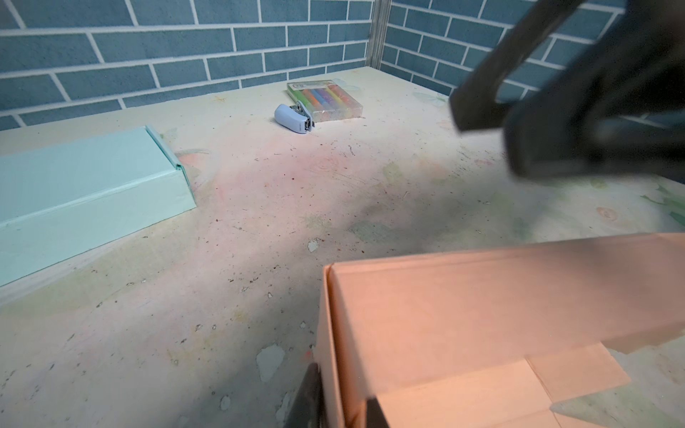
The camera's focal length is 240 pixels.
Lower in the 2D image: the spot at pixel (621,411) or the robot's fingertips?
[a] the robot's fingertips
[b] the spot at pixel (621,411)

[b] the spot at pixel (621,411)

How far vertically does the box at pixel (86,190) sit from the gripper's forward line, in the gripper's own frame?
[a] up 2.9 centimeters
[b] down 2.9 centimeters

[a] up 2.9 centimeters

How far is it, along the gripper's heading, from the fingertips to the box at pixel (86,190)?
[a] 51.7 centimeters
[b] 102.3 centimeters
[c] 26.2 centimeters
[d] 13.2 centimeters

[d] 13.2 centimeters

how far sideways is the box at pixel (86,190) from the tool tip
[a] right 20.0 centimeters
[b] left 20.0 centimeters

[b] left 20.0 centimeters

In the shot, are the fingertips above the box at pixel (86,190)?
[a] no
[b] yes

[a] no

